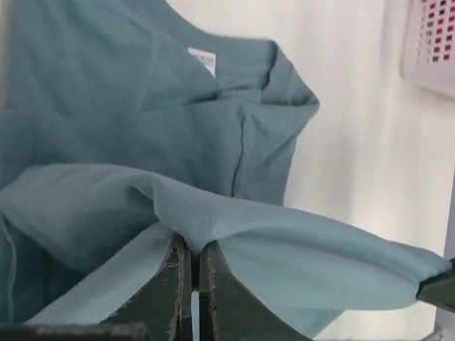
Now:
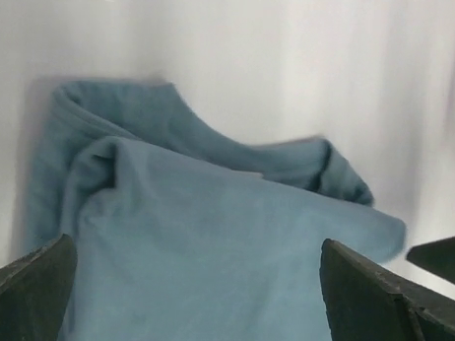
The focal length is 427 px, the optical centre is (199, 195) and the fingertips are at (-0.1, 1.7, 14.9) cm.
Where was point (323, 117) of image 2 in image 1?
[271, 23]
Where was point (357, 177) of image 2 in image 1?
[302, 83]
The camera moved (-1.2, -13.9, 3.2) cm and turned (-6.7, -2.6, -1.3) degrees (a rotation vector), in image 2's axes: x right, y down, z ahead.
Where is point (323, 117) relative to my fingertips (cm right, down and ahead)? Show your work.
Match in image 1: (271, 23)
Lens distortion: small
With the camera's turn undone = (271, 23) rotated by (6.7, 2.6, 1.3) degrees = (301, -38)
Disparity in y = -38 − 117 = -155 px
Pixels from centre = -38 − 195 = -233 px
Depth = (focal length × move down − pixels from centre × move ahead) / disparity = (427 × (-13.9) − (-233) × 3.2) / (-155) = (-5935.3 − (-745.6)) / (-155) = -5189.7 / (-155) = 33.5 cm
Right of the camera = (x − centre x) × depth / focal length = (323 − 199) × 33.5 / 427 = 9.7 cm
Down from the camera = (y − centre y) × depth / focal length = (117 − 195) × 33.5 / 427 = -6.1 cm
From the fingertips = (right, down, depth) − fingertips = (9.7, -6.1, 33.5) − (-0.1, 1.7, 14.9) = (9.8, -7.8, 18.6) cm
Would closing now pinch that exact spot? no
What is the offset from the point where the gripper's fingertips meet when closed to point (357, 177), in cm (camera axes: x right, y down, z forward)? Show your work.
Match in image 1: (302, 83)
Lens distortion: small
With the camera's turn undone = (302, 83) rotated by (6.7, 2.6, 1.3) degrees = (330, 29)
Disparity in y = 29 − 177 = -148 px
Pixels from centre = 29 − 195 = -166 px
Depth = (focal length × move down − pixels from centre × move ahead) / disparity = (427 × (-13.9) − (-166) × 3.2) / (-148) = (-5935.3 − (-531.2)) / (-148) = -5404.1 / (-148) = 36.5 cm
Right of the camera = (x − centre x) × depth / focal length = (357 − 199) × 36.5 / 427 = 13.5 cm
Down from the camera = (y − centre y) × depth / focal length = (177 − 195) × 36.5 / 427 = -1.5 cm
From the fingertips = (right, down, depth) − fingertips = (13.5, -1.5, 36.5) − (-0.1, 1.7, 14.9) = (13.6, -3.2, 21.6) cm
Would closing now pinch that exact spot? no
